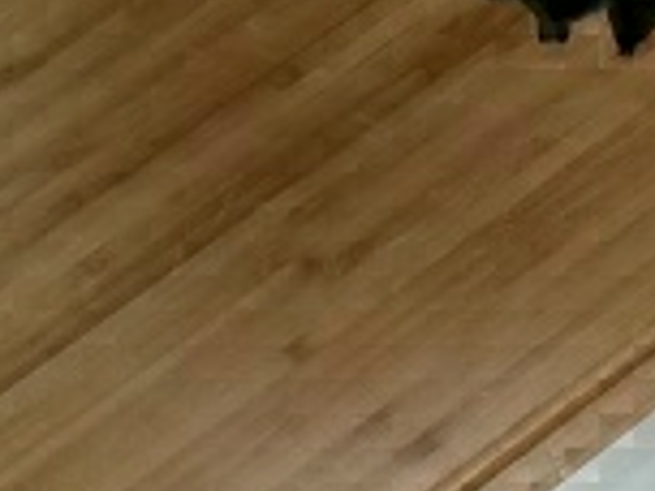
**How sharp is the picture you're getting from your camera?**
Blurry and low-resolution, with blocky artifacts.

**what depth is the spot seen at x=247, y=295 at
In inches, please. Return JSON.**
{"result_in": 17.9}

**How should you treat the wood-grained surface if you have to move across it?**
Move gently and avoid dragging anything hard over it, so it doesn't get scratched.

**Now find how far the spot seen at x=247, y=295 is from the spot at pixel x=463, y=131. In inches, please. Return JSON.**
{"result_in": 3.7}

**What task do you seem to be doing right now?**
No clear task can be made out, as I only see a wood-grained surface with nothing being held.

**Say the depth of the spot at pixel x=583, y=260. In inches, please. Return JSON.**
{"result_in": 17.8}

